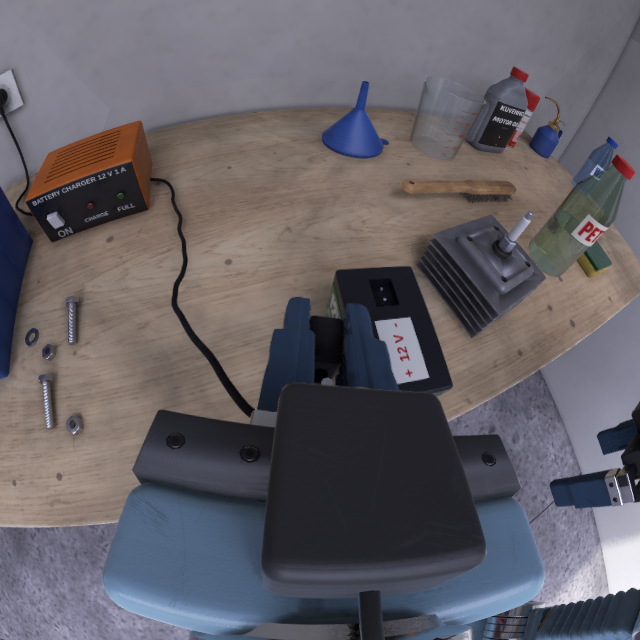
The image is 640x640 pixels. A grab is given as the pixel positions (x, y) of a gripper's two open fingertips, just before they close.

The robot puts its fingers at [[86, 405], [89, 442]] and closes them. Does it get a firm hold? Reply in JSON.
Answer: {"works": false, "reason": "slips"}

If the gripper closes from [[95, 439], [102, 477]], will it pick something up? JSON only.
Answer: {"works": false, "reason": "misses"}

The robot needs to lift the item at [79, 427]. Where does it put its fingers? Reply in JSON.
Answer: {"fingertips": [[72, 445], [80, 407]]}

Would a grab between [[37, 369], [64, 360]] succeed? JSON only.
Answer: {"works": false, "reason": "slips"}

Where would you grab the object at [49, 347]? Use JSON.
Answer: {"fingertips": [[43, 368], [59, 338]]}

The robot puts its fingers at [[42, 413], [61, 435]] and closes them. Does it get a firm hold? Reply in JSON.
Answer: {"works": false, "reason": "slips"}

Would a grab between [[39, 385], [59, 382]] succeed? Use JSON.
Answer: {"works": true}

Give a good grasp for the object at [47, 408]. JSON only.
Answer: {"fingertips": [[40, 404], [60, 401]]}

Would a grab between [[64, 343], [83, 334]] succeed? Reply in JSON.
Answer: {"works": true}

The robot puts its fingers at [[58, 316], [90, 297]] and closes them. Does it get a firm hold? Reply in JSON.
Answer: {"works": true}

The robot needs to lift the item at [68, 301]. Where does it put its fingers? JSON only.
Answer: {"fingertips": [[60, 322], [87, 308]]}

